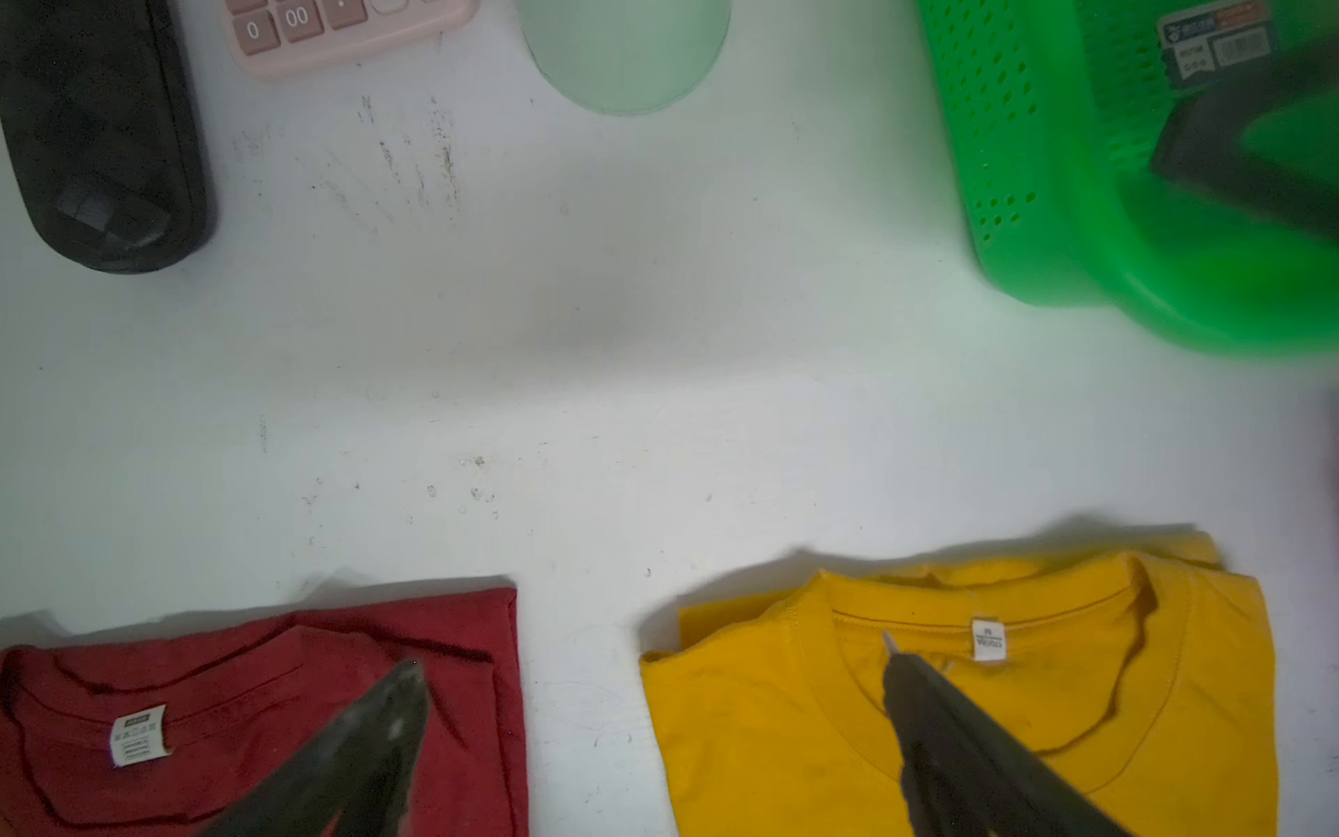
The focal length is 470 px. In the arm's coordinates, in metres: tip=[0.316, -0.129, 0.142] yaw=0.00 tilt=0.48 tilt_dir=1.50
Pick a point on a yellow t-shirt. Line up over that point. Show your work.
Yellow t-shirt: at (1132, 687)
Spot straight below the gripper: (651, 524)
Gap right in the image ≈ 0.219 m
Gap up in the image ≈ -0.066 m
Image right, in the arm's axes = (cos(yaw), sin(yaw)) = (cos(0.00), sin(0.00)) = (1.000, 0.000)
Image up, in the arm's axes = (-sin(yaw), cos(yaw)) = (0.000, 1.000)
Move = gap right × image right + gap up × image up = 0.219 × (1.000, 0.000) + (-0.066) × (0.000, 1.000) = (0.219, -0.066) m
New position = tip + move = (0.316, -0.129) + (0.219, -0.066) = (0.535, -0.195) m
Distance to move = √(0.219² + (-0.066)²) = 0.229 m
Lined up to begin with (within 0.02 m)? 0.229 ≥ 0.02, so no
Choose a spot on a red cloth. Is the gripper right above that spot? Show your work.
Red cloth: at (253, 684)
Spot straight below the gripper: (651, 524)
Gap right in the image ≈ -0.184 m
Gap up in the image ≈ -0.066 m
Image right, in the arm's axes = (cos(yaw), sin(yaw)) = (cos(0.00), sin(0.00)) = (1.000, 0.000)
Image up, in the arm's axes = (-sin(yaw), cos(yaw)) = (0.000, 1.000)
Move = gap right × image right + gap up × image up = -0.184 × (1.000, 0.000) + (-0.066) × (0.000, 1.000) = (-0.184, -0.066) m
New position = tip + move = (0.316, -0.129) + (-0.184, -0.066) = (0.132, -0.195) m
Distance to move = √((-0.184)² + (-0.066)²) = 0.195 m
Lined up (within 0.02 m)? 0.195 ≥ 0.02, so no
